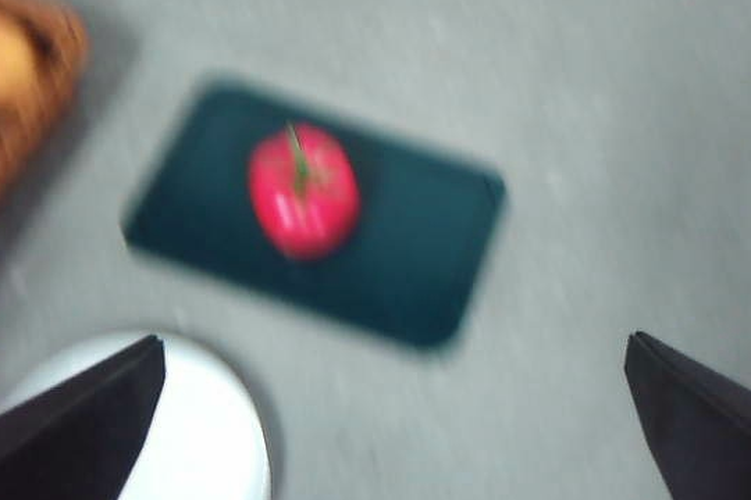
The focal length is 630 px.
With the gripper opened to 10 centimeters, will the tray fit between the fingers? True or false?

False.

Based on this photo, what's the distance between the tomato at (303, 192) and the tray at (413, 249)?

I get 10.5 centimeters.

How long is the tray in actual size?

My estimate is 26.0 centimeters.

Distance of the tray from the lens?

Depth: 48.3 centimeters.

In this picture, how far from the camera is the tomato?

About 42.4 centimeters from the camera.

